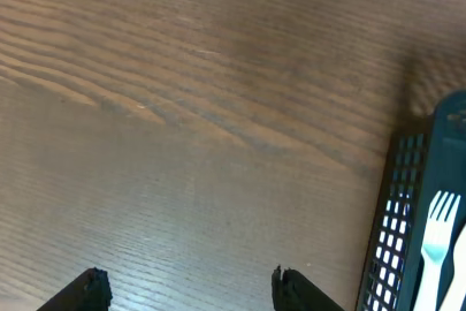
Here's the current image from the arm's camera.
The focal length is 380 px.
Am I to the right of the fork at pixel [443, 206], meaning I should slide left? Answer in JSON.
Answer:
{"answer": false}
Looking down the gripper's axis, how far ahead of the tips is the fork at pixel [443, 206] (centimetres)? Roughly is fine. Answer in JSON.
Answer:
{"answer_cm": 18}
